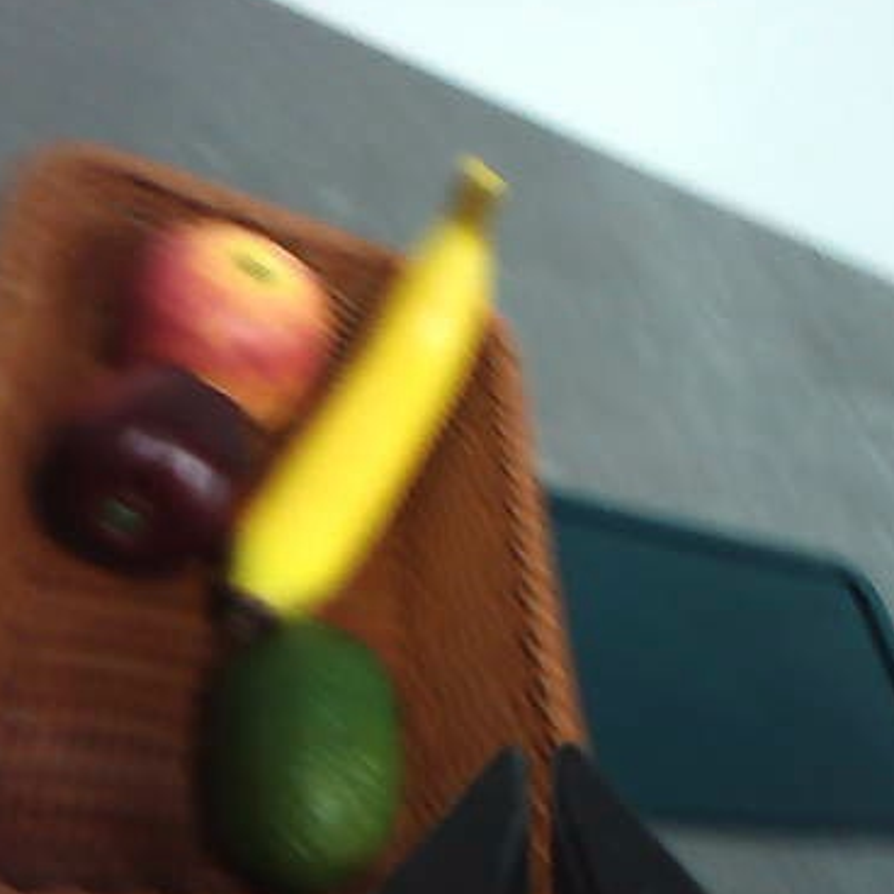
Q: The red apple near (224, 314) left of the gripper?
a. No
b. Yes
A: b
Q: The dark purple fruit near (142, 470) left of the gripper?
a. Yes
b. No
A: a
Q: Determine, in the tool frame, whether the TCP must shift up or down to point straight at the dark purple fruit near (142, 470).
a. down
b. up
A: a
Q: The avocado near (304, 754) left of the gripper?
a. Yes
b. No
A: a
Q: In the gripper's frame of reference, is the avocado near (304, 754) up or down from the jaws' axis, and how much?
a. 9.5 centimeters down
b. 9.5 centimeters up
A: a
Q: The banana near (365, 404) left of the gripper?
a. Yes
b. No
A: a
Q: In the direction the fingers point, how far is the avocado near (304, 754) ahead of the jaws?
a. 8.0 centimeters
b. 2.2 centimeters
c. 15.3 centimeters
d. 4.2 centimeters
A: c
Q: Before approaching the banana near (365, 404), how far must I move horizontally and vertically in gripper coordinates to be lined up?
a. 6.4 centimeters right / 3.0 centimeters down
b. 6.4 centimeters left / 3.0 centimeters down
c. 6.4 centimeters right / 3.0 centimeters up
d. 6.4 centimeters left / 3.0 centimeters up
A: b
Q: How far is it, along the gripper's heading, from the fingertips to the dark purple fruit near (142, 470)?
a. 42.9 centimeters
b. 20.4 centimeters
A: b
